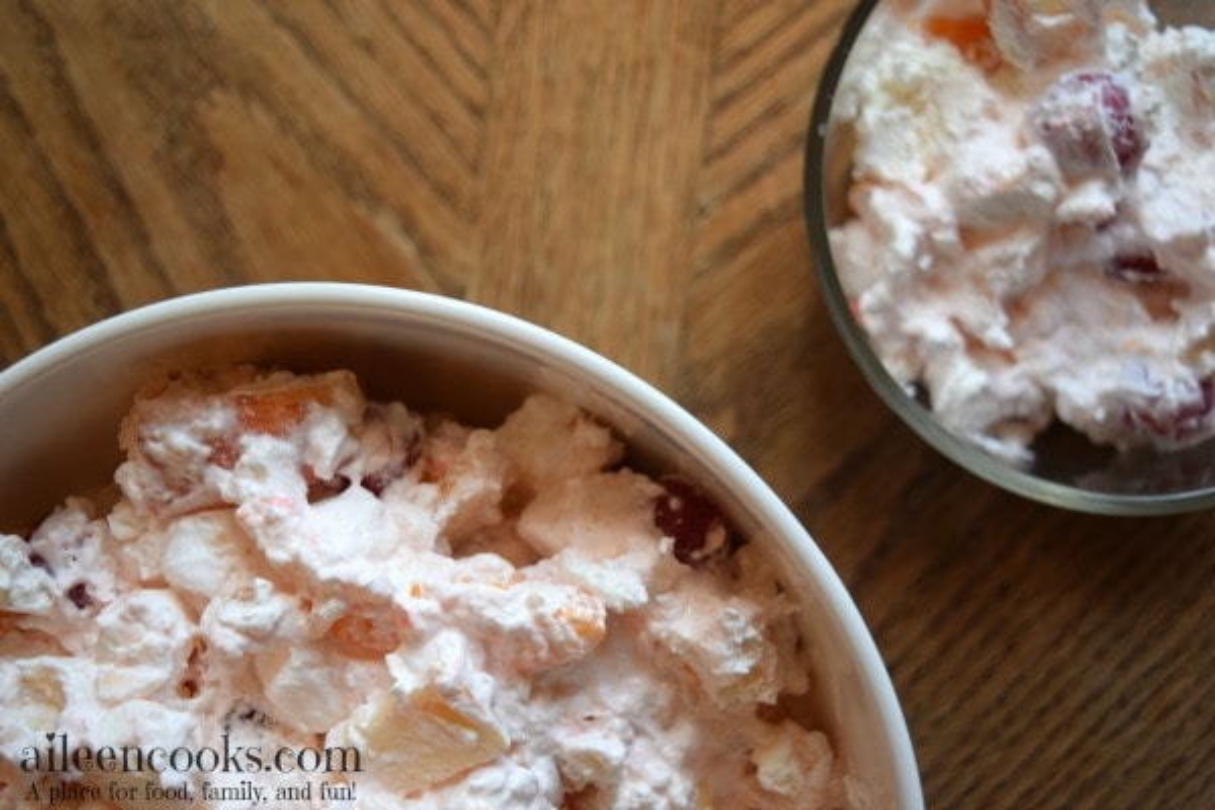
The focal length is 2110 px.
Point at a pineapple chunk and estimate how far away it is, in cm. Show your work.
Position in the image: (428, 719)
Endpoints: (369, 766), (482, 673)
Size in pixels = √((482 − 369)² + (766 − 673)²) = 146 px
Actual size ≈ 2.3 cm
Distance = focal length × actual size / size in pixels = 2110 × 2.3 / 146 = 33.2 cm
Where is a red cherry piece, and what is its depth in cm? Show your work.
Position in the image: (1090, 124)
Endpoints: (1051, 86), (1132, 167)
Size in pixels = √((1132 − 1051)² + (167 − 86)²) = 115 px
Actual size ≈ 2.0 cm
Distance = focal length × actual size / size in pixels = 2110 × 2.0 / 115 = 36.7 cm
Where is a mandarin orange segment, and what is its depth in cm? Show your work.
Position in the image: (280, 406)
Endpoints: (237, 416), (333, 391)
Size in pixels = √((333 − 237)² + (416 − 391)²) = 99 px
Actual size ≈ 1.6 cm
Distance = focal length × actual size / size in pixels = 2110 × 1.6 / 99 = 34.1 cm
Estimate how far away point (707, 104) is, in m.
0.38
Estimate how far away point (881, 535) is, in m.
0.38
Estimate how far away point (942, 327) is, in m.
0.37
